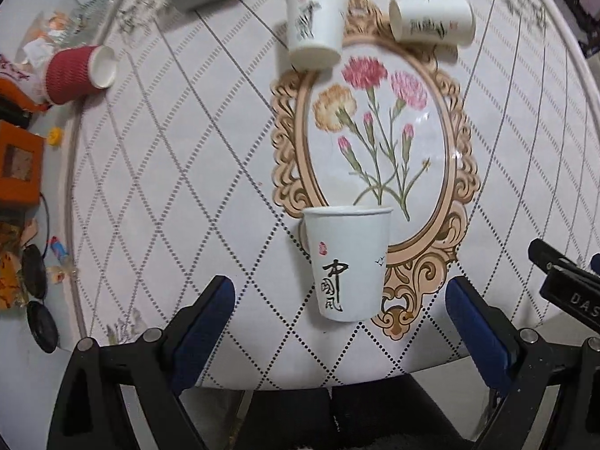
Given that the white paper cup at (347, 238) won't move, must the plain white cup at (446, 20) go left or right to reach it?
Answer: left
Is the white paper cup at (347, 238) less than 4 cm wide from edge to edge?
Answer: No.
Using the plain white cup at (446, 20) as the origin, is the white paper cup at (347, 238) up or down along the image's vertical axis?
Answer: down
